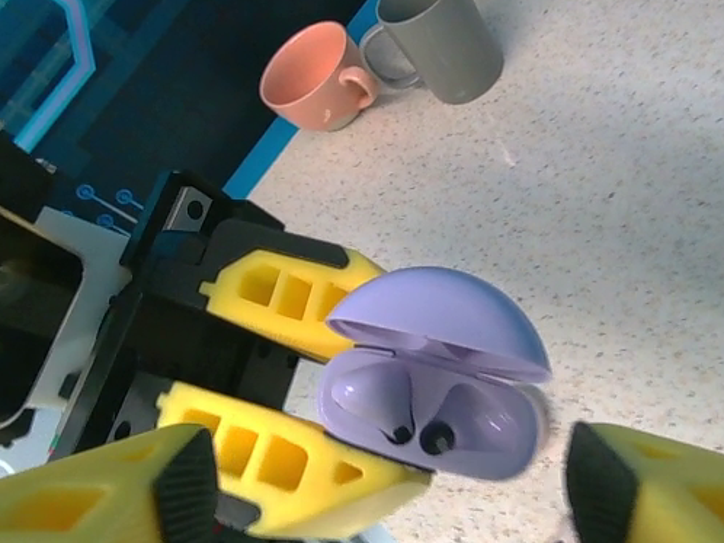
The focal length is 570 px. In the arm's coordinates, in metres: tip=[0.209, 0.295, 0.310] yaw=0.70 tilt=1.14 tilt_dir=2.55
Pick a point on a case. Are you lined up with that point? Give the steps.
Case: at (432, 387)
Going straight down, the gripper lands at: (476, 488)
Offset right in the picture ≈ -0.003 m
Offset up in the picture ≈ 0.018 m
Picture right, in the arm's axes = (cos(yaw), sin(yaw)) = (cos(0.70), sin(0.70)) = (0.765, 0.644)
Picture up, in the arm's axes = (-sin(yaw), cos(yaw)) = (-0.644, 0.765)
Move = offset right * picture right + offset up * picture up = -0.003 * (0.765, 0.644) + 0.018 * (-0.644, 0.765) = (-0.014, 0.012) m
New position = tip + move = (0.209, 0.295) + (-0.014, 0.012) = (0.195, 0.307) m
Length of the move = sqrt((-0.014)^2 + 0.012^2) = 0.018 m
Lined up (within 0.02 m)? 0.018 < 0.02, so yes
